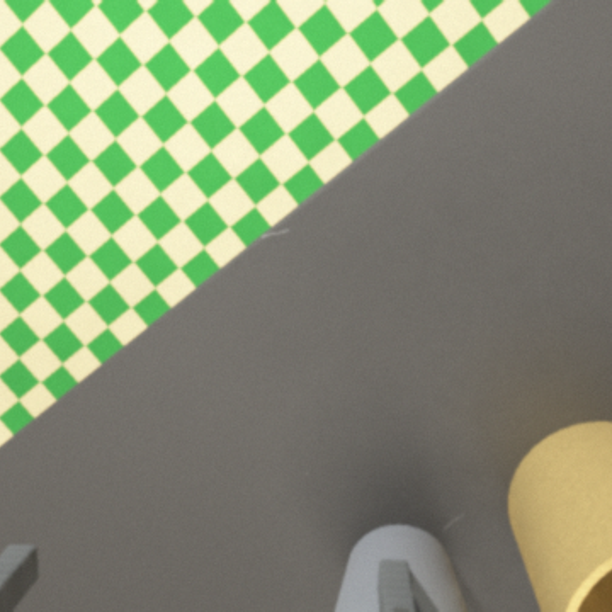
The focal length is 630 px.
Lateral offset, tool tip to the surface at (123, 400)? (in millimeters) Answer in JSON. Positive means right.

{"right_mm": -70}

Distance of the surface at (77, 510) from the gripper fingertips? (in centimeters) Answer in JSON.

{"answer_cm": 19.2}

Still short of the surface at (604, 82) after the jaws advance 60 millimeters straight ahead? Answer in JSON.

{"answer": true}

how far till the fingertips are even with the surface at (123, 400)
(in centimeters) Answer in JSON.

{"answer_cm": 14.8}

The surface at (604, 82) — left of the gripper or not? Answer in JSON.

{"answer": false}

